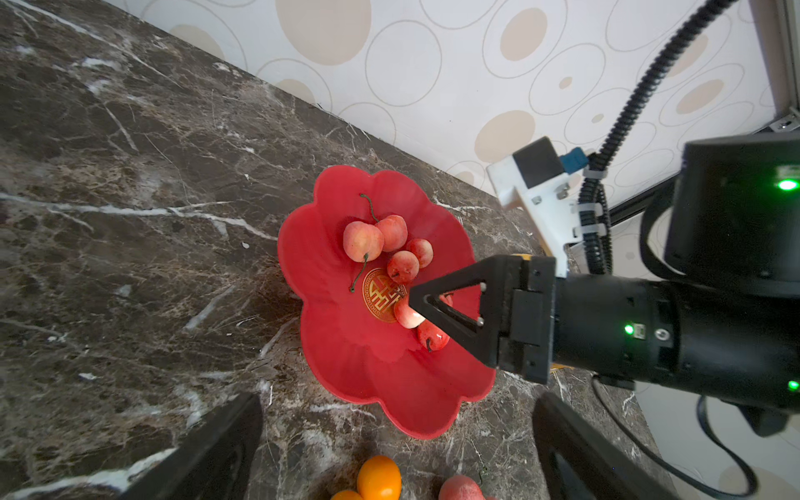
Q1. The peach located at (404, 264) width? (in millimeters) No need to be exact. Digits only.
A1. 35

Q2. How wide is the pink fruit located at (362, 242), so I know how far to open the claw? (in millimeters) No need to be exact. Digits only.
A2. 41

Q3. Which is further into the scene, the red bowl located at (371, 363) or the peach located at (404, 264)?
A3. peach

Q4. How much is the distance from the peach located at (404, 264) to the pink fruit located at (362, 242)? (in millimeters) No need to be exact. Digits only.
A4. 57

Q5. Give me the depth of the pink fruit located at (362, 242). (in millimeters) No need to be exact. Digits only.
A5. 279

